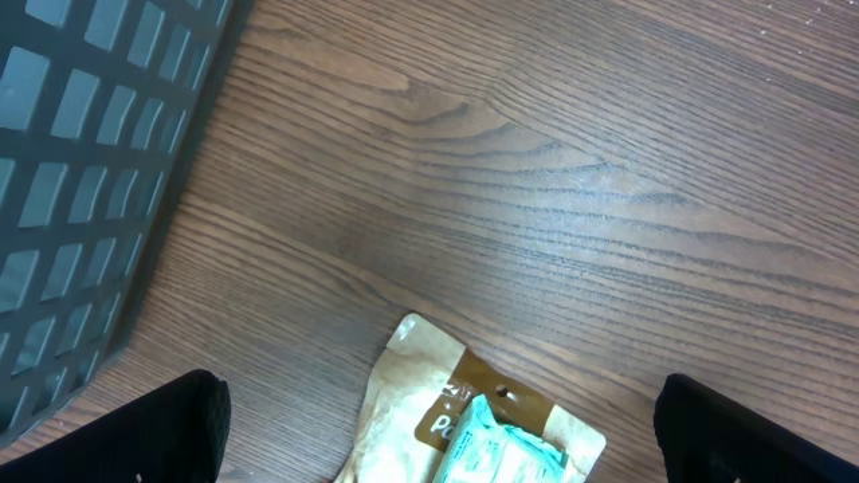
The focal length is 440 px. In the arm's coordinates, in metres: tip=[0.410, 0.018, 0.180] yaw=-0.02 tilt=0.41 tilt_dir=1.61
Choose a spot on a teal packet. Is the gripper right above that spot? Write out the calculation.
Teal packet: pixel (497, 454)
Spot straight below the gripper: (439, 282)
Offset right in the image ≈ 0.035 m
Offset up in the image ≈ -0.093 m
Image right, in the arm's axes = (cos(yaw), sin(yaw)) = (cos(-0.02), sin(-0.02)) = (1.000, -0.020)
Image up, in the arm's axes = (-sin(yaw), cos(yaw)) = (0.020, 1.000)
Move = offset right × image right + offset up × image up = 0.035 × (1.000, -0.020) + (-0.093) × (0.020, 1.000) = (0.033, -0.094) m
Target = tip + move = (0.410, 0.018) + (0.033, -0.094) = (0.443, -0.076) m
Length of the move = √(0.033² + (-0.094)²) = 0.100 m
Lined up (within 0.02 m)? 0.100 ≥ 0.02, so no
